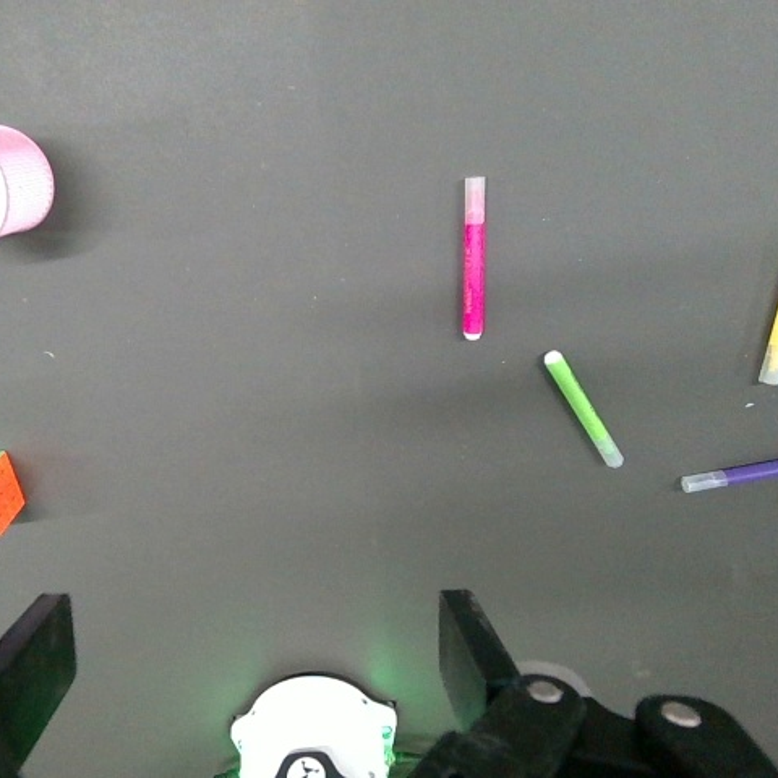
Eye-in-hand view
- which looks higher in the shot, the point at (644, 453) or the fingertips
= the point at (644, 453)
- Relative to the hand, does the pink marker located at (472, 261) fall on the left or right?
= right
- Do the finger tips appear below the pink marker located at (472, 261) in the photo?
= yes
